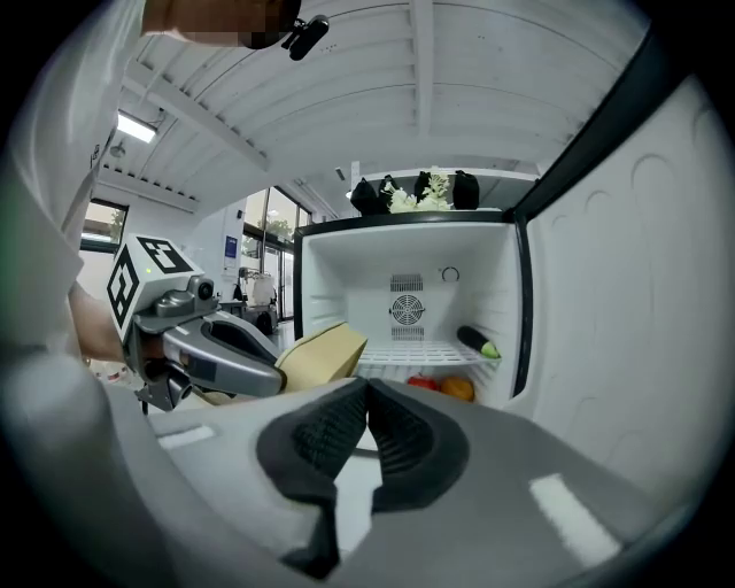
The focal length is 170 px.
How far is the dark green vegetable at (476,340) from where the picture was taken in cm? 33.1 cm
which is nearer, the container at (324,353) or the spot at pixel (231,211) The container at (324,353)
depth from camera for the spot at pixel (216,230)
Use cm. 255.7 cm
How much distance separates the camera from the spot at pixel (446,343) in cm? 40.4 cm
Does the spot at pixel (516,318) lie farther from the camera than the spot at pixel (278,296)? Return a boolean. False
